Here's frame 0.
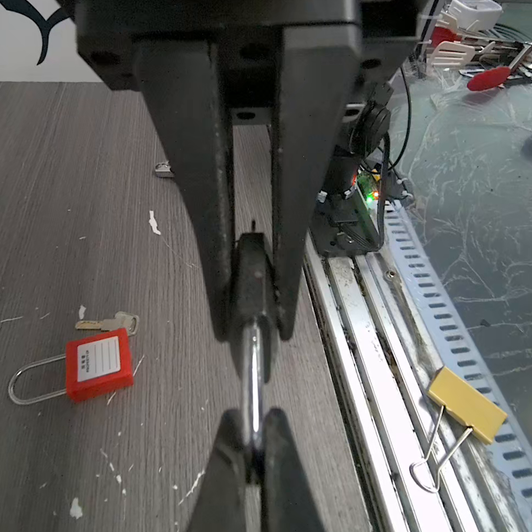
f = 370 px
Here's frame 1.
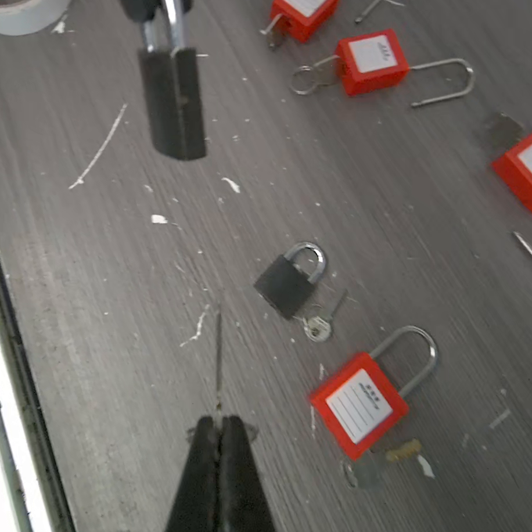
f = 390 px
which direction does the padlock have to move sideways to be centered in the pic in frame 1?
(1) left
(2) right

1

